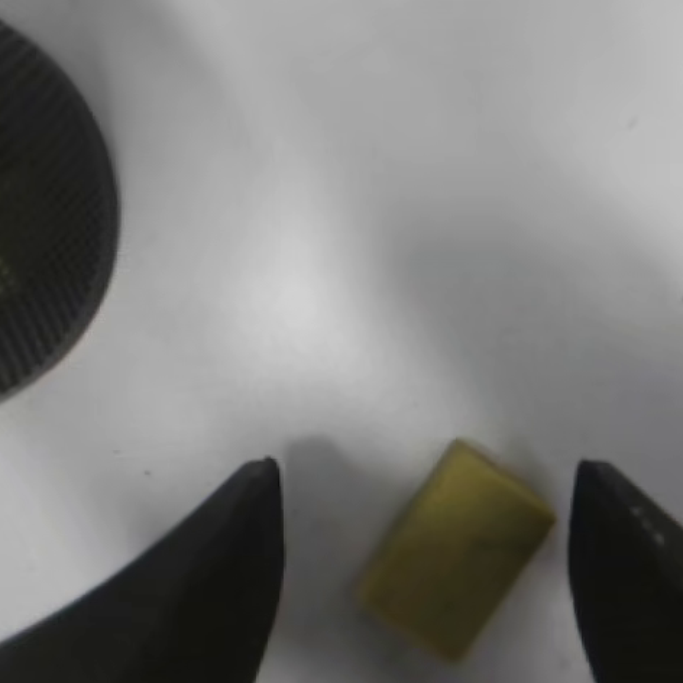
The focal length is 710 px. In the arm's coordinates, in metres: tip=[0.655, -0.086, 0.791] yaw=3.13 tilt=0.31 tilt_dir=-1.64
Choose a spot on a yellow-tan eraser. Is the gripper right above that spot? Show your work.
Yellow-tan eraser: pixel (456, 550)
Going straight down, the gripper lands at: (424, 510)
Offset right in the image ≈ 0.006 m
Offset up in the image ≈ -0.008 m
Image right, in the arm's axes = (cos(yaw), sin(yaw)) = (cos(3.13), sin(3.13)) = (-1.000, 0.012)
Image up, in the arm's axes = (-sin(yaw), cos(yaw)) = (-0.012, -1.000)
Move = offset right × image right + offset up × image up = 0.006 × (-1.000, 0.012) + (-0.008) × (-0.012, -1.000) = (-0.006, 0.008) m
Goal = tip + move = (0.655, -0.086) + (-0.006, 0.008) = (0.649, -0.078) m
Length of the move = √((-0.006)² + 0.008²) = 0.010 m
Lined up (within 0.02 m)? 0.010 < 0.02, so yes
